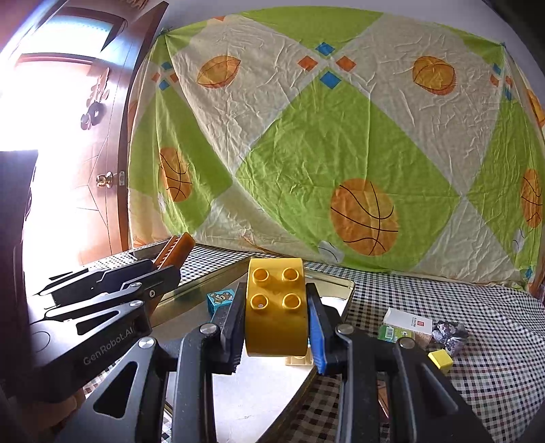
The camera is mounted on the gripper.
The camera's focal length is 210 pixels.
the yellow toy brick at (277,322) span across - 0.030 m
